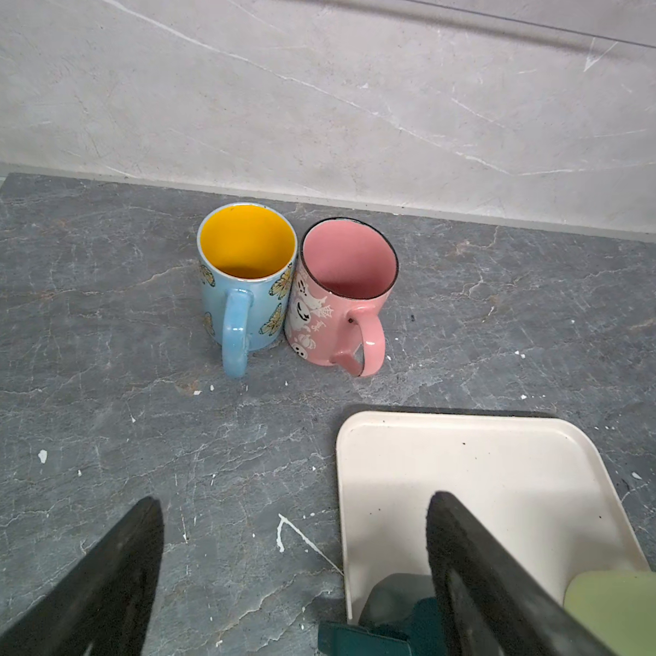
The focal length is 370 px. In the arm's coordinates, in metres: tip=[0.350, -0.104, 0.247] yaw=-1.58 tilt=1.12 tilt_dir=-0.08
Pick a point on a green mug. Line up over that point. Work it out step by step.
Green mug: at (652, 613)
Going straight down, the gripper lands at: (248, 581)
Error right in the picture ≈ 0.268 m
Error up in the picture ≈ -0.021 m
Picture right, in the arm's axes = (cos(yaw), sin(yaw)) = (cos(-1.58), sin(-1.58)) = (-0.009, -1.000)
Picture up, in the arm's axes = (-sin(yaw), cos(yaw)) = (1.000, -0.009)
Move = error right × picture right + error up × picture up = 0.268 × (-0.009, -1.000) + (-0.021) × (1.000, -0.009) = (-0.023, -0.268) m
New position = tip + move = (0.350, -0.104) + (-0.023, -0.268) = (0.327, -0.372) m
Length of the move = √((-0.023)² + (-0.268)²) = 0.269 m
Lined up already (within 0.02 m)? 0.269 ≥ 0.02, so no
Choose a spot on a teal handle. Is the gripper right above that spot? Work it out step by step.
Teal handle: at (240, 299)
Going straight down, the gripper lands at: (248, 581)
Error right in the picture ≈ -0.024 m
Error up in the picture ≈ 0.165 m
Picture right, in the arm's axes = (cos(yaw), sin(yaw)) = (cos(-1.58), sin(-1.58)) = (-0.009, -1.000)
Picture up, in the arm's axes = (-sin(yaw), cos(yaw)) = (1.000, -0.009)
Move = error right × picture right + error up × picture up = -0.024 × (-0.009, -1.000) + 0.165 × (1.000, -0.009) = (0.165, 0.023) m
New position = tip + move = (0.350, -0.104) + (0.165, 0.023) = (0.515, -0.081) m
Length of the move = √(0.165² + 0.023²) = 0.167 m
Lined up (within 0.02 m)? 0.167 ≥ 0.02, so no
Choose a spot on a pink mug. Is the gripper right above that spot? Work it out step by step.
Pink mug: at (346, 261)
Going straight down, the gripper lands at: (248, 581)
Error right in the picture ≈ 0.073 m
Error up in the picture ≈ 0.236 m
Picture right, in the arm's axes = (cos(yaw), sin(yaw)) = (cos(-1.58), sin(-1.58)) = (-0.009, -1.000)
Picture up, in the arm's axes = (-sin(yaw), cos(yaw)) = (1.000, -0.009)
Move = error right × picture right + error up × picture up = 0.073 × (-0.009, -1.000) + 0.236 × (1.000, -0.009) = (0.235, -0.075) m
New position = tip + move = (0.350, -0.104) + (0.235, -0.075) = (0.585, -0.179) m
Length of the move = √(0.235² + (-0.075)²) = 0.247 m
Lined up (within 0.02 m)? 0.247 ≥ 0.02, so no
